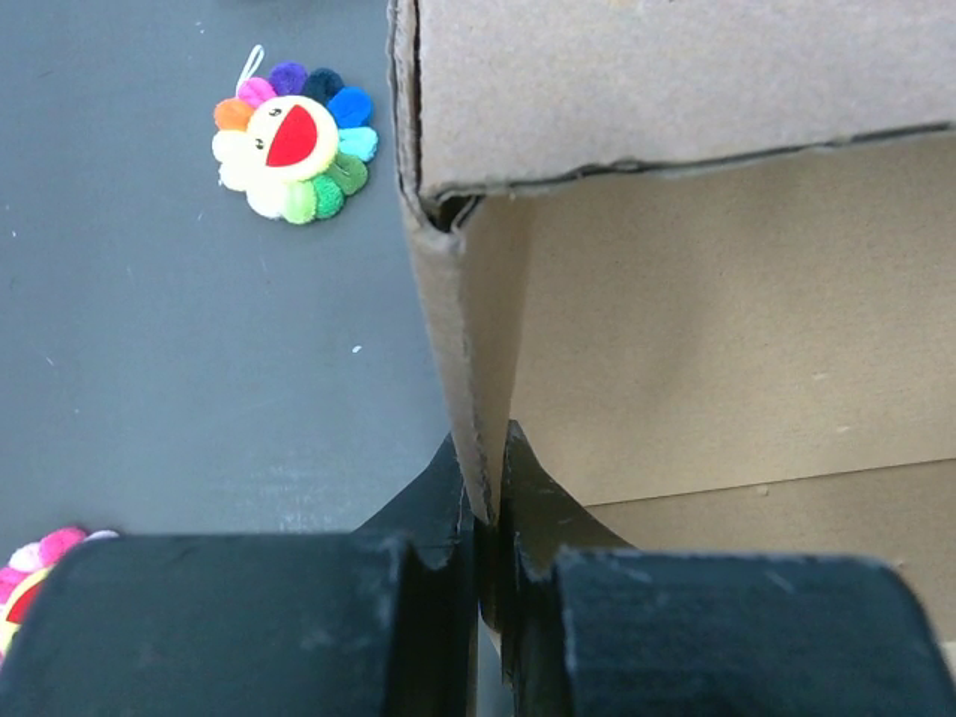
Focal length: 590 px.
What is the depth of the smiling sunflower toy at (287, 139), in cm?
25.8
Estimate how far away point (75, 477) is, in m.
0.251
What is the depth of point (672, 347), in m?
0.165
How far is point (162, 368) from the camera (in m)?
0.256
